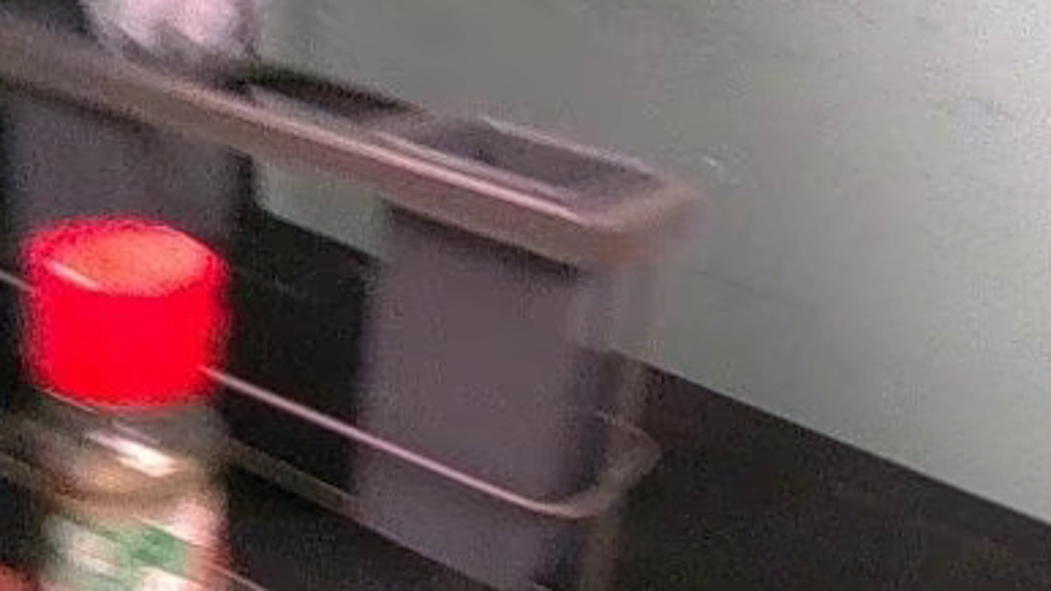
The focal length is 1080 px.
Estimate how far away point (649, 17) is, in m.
0.841
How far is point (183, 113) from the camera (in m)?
0.300
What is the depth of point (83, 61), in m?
0.313
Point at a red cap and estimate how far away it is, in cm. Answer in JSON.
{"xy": [126, 303], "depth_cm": 18.2}
